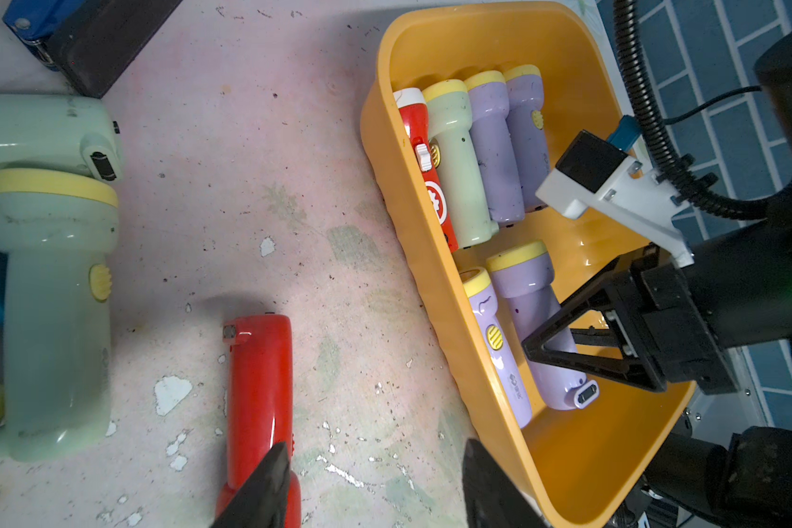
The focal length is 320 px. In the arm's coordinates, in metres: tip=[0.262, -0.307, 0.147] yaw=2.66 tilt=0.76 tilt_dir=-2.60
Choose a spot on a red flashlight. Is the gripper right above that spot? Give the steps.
Red flashlight: at (258, 336)
Where the gripper would land: (296, 381)
Gap right in the image ≈ -0.024 m
Gap up in the image ≈ 0.026 m
Image right, in the arm's axes = (cos(yaw), sin(yaw)) = (cos(2.66), sin(2.66)) = (-0.886, 0.463)
Image up, in the arm's axes = (-sin(yaw), cos(yaw)) = (-0.463, -0.886)
Move = gap right × image right + gap up × image up = -0.024 × (-0.886, 0.463) + 0.026 × (-0.463, -0.886) = (0.009, -0.034) m
Target = tip + move = (0.262, -0.307) + (0.009, -0.034) = (0.271, -0.341) m
Distance to move = √(0.009² + (-0.034)²) = 0.035 m
Lined up (within 0.02 m)? 0.035 ≥ 0.02, so no
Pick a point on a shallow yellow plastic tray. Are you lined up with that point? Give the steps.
Shallow yellow plastic tray: at (576, 460)
Where the gripper would land: (296, 381)
Gap right in the image ≈ 0.231 m
Gap up in the image ≈ -0.075 m
Image right, in the arm's axes = (cos(yaw), sin(yaw)) = (cos(2.66), sin(2.66)) = (-0.886, 0.463)
Image up, in the arm's axes = (-sin(yaw), cos(yaw)) = (-0.463, -0.886)
Move = gap right × image right + gap up × image up = 0.231 × (-0.886, 0.463) + (-0.075) × (-0.463, -0.886) = (-0.170, 0.173) m
Target = tip + move = (0.262, -0.307) + (-0.170, 0.173) = (0.092, -0.134) m
Distance to move = √((-0.170)² + 0.173²) = 0.243 m
Lined up (within 0.02 m)? 0.243 ≥ 0.02, so no
